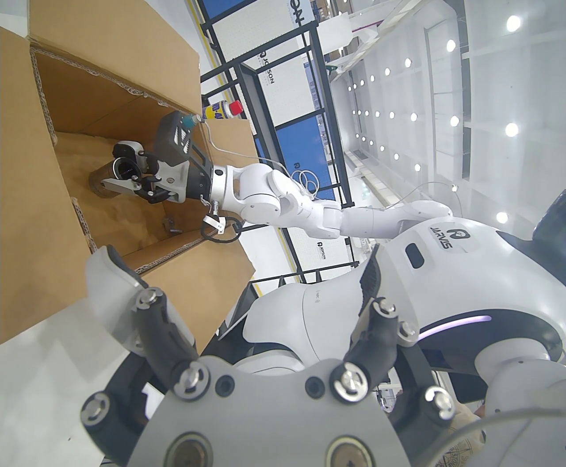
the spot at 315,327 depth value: 0.47 m
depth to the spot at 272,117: 2.91 m
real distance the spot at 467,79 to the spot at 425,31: 1.27 m
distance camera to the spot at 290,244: 3.66 m
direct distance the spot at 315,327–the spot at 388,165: 6.39 m
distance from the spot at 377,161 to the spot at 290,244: 4.19 m
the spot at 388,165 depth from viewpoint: 5.64 m
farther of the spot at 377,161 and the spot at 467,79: the spot at 377,161
